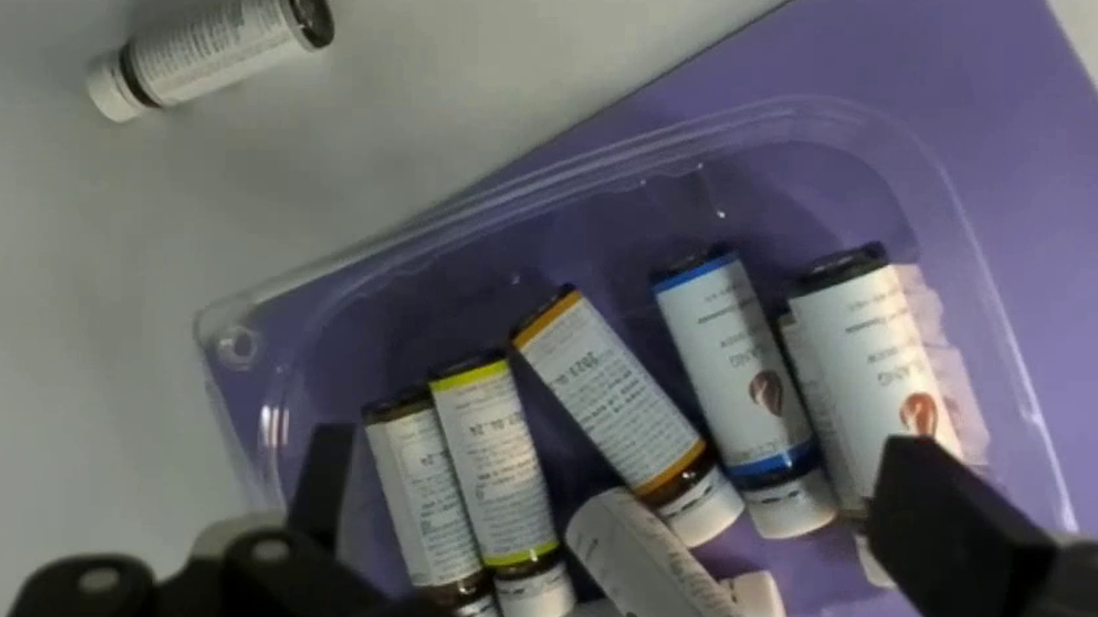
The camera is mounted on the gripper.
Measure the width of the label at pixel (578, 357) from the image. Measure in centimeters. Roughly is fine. Something like 2cm.
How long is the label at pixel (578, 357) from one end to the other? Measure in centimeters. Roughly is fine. around 6cm
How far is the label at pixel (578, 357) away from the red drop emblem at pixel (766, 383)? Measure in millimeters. roughly 49mm
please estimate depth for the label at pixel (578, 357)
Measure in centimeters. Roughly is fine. Maybe 26cm.
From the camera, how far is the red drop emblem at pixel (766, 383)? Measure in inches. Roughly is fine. The depth is 10in.
